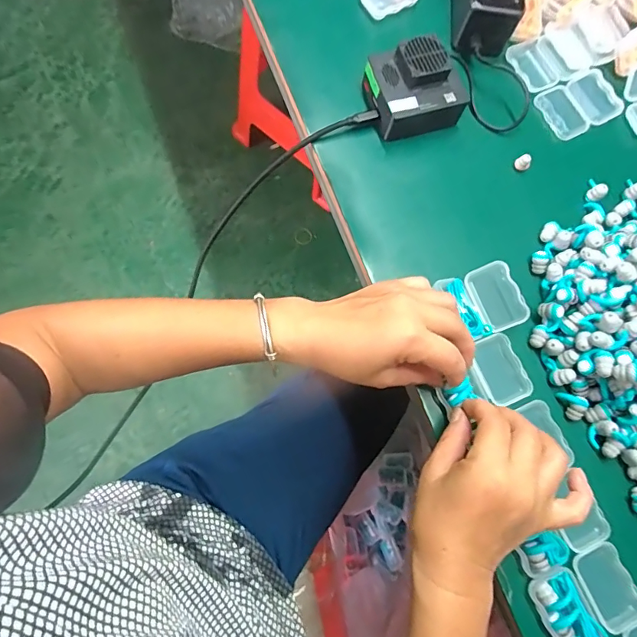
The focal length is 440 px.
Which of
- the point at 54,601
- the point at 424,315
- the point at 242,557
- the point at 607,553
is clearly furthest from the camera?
the point at 242,557

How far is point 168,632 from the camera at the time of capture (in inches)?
10.72

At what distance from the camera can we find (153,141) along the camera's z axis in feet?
3.950

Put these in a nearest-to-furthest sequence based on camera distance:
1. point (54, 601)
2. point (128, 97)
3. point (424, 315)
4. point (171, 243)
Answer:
1. point (54, 601)
2. point (424, 315)
3. point (171, 243)
4. point (128, 97)

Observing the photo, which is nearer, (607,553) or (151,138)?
(607,553)

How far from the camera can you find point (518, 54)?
0.455 m

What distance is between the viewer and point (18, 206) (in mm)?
1151

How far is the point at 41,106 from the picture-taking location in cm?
121.9

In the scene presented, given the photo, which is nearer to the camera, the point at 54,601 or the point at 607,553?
the point at 54,601

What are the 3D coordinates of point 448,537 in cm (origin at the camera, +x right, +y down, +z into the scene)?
(8.1, 13.6, 27.4)

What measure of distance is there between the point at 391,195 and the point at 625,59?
0.296 metres

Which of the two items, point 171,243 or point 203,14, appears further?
point 203,14

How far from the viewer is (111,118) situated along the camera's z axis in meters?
1.218

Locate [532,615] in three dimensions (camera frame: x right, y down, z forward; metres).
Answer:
(0.157, 0.218, 0.323)

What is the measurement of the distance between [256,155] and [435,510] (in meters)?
1.118

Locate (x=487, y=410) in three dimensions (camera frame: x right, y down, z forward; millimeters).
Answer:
(117, 64, 305)

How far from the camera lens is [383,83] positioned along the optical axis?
392 mm

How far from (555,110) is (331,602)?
2.002ft

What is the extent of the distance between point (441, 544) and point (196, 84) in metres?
1.344

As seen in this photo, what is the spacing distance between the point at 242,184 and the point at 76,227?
17.32 inches

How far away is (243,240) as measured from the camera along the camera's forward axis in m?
1.144

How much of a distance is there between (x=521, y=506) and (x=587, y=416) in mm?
137

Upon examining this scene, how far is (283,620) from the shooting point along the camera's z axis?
1.281ft
